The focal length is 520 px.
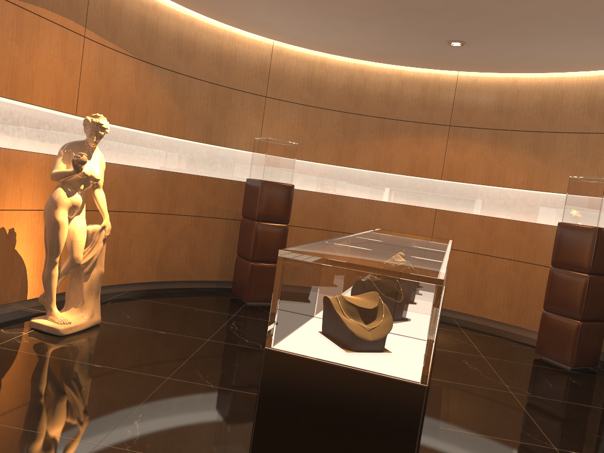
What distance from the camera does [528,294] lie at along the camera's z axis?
21.8ft

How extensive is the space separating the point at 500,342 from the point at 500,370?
1.22 meters

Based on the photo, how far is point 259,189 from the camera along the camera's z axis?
20.1 feet

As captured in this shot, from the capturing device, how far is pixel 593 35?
5.02 meters

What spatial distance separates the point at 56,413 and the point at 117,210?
3.08m

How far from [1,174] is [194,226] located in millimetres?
2591

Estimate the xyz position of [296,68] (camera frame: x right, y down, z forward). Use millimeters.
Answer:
(-75, -2124, 7041)

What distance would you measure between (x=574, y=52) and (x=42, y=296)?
579 centimetres

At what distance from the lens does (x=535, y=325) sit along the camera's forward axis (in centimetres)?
656

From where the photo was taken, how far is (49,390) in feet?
10.7

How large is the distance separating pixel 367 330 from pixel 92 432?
1.83m

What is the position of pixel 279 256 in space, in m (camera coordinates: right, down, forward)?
(-0.08, 0.11, 1.94)

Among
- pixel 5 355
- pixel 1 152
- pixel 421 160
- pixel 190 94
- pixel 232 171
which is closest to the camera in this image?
pixel 5 355

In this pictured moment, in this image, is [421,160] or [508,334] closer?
[508,334]

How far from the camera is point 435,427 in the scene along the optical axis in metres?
3.51

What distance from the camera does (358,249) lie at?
2363mm

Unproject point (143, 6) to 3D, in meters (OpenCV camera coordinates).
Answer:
(-1.70, -2.35, 5.61)

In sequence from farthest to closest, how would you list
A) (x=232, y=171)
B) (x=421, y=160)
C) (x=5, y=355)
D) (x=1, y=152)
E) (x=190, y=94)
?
1. (x=421, y=160)
2. (x=232, y=171)
3. (x=190, y=94)
4. (x=1, y=152)
5. (x=5, y=355)

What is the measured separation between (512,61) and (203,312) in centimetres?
463

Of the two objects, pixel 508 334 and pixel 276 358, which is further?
pixel 508 334

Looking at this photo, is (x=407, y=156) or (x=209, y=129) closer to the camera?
(x=209, y=129)

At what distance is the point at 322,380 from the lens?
1.90 m

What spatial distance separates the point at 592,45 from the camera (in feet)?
17.4
